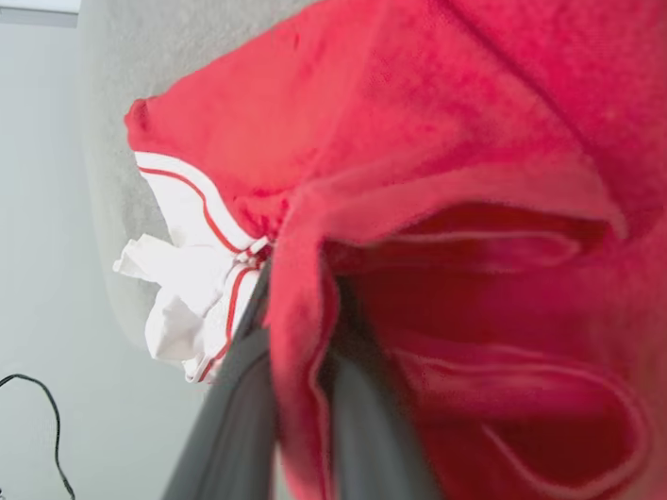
Estimate how far from the lens pixel 342,55 is. In m, please. Use a full sentence.
Answer: Pixel 342,55 appears at a camera distance of 0.154 metres.
what depth is pixel 253,190 at
In m, please. Use a full sentence.
Answer: Measured from the camera, pixel 253,190 is 0.211 metres away.
From the camera's viewpoint, is pixel 262,105 closer in than pixel 66,0? Yes or no?
Answer: yes
Pixel 186,167 and pixel 215,75: which of them is farther from the lens? Use a full sentence.
Answer: Comparing pixel 186,167 with pixel 215,75, the object at greater depth is pixel 186,167.
how far away is pixel 241,92 from the camera in this shot
In m, please. Use a full sentence.
Answer: The camera is separated from pixel 241,92 by 0.205 metres.
Please estimate how far pixel 342,55 lies from pixel 262,105. In m, please. Use a full sentence.
Answer: Pixel 342,55 and pixel 262,105 are 0.052 metres apart.
